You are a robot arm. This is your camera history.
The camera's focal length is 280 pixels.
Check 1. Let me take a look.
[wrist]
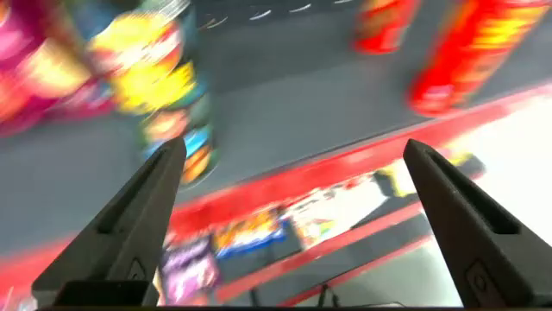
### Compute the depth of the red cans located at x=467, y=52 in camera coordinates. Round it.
12 inches.

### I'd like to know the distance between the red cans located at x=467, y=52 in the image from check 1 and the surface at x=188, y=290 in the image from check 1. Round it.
25 inches.

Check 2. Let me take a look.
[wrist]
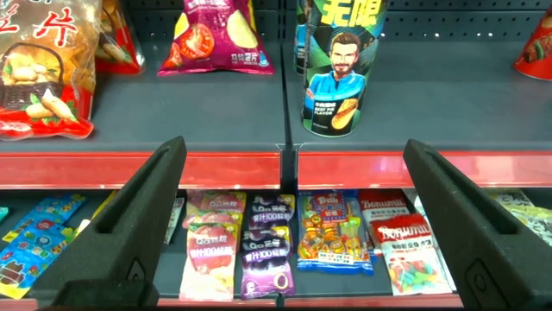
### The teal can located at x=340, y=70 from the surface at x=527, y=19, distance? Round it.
19 inches.

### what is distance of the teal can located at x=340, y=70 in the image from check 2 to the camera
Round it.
10 inches.

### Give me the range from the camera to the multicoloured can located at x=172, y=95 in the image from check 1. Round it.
8 inches.

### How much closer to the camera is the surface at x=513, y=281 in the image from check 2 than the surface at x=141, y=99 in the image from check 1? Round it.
5 inches.

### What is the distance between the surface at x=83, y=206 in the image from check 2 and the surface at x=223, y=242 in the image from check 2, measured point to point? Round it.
18 inches.

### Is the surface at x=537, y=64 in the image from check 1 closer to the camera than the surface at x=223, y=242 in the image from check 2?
Yep.

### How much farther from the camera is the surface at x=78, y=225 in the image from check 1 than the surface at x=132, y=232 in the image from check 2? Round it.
7 inches.

